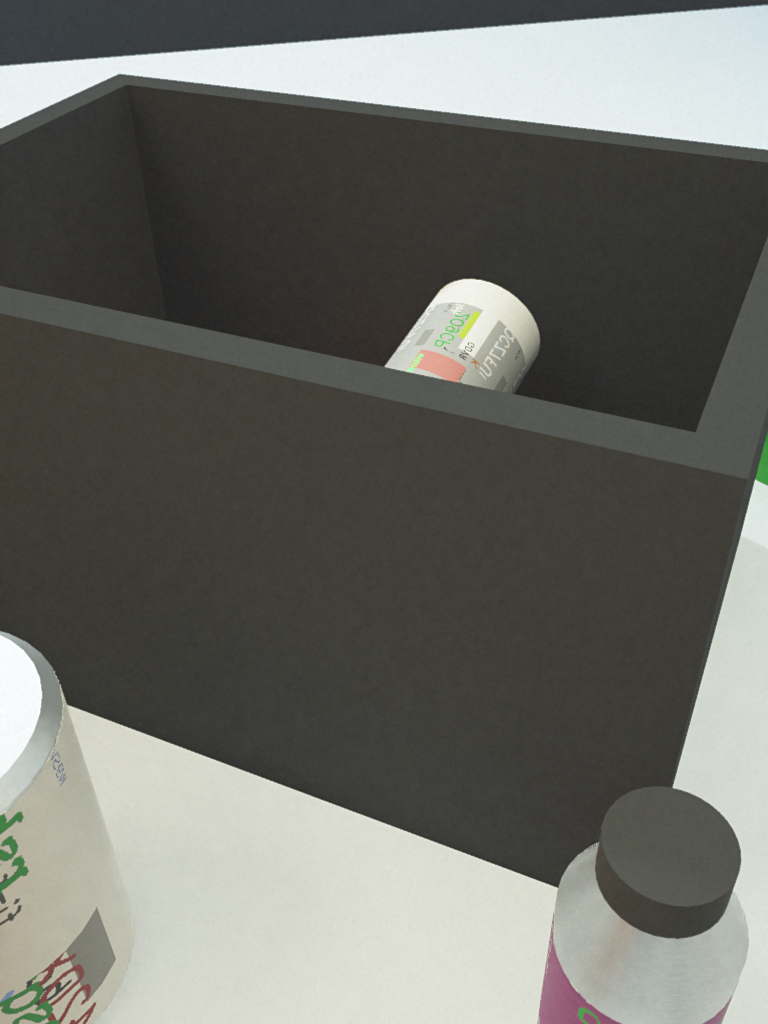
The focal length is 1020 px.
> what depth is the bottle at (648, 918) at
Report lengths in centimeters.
21.8 cm
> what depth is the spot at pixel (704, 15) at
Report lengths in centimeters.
118.6 cm
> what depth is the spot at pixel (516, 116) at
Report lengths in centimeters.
91.7 cm
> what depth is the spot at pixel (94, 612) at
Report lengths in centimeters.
34.3 cm
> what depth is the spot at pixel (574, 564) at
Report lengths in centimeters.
24.3 cm
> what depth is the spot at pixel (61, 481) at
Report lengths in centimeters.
30.8 cm
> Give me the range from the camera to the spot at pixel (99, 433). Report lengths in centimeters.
28.7 cm
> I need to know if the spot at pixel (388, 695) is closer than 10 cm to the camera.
no
